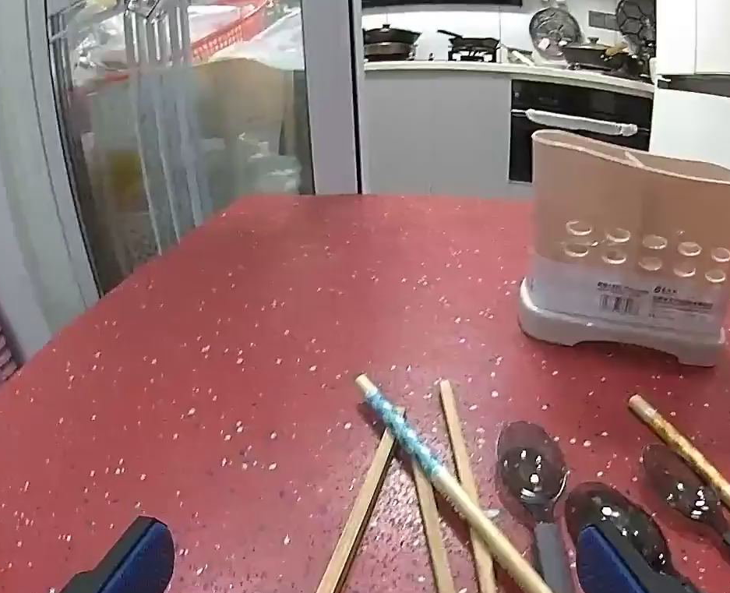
Prompt: what's the real distance point column 499, row 47 to point column 209, row 110
Answer in a sentence.
Response: The distance is about 169.8 centimetres.

Prompt: What depth does the camera see point column 618, row 520 at? Answer in a sentence.
Response: I'd say 16.3 centimetres.

Prompt: Could you estimate how far the beige utensil holder is from the camera? Answer in a sentence.
Response: It's 25.4 centimetres away.

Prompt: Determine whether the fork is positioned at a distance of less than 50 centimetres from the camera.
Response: No fork in view, so I can't say.

Prompt: Give the pixel coordinates of a red speckled table.
Response: column 212, row 397

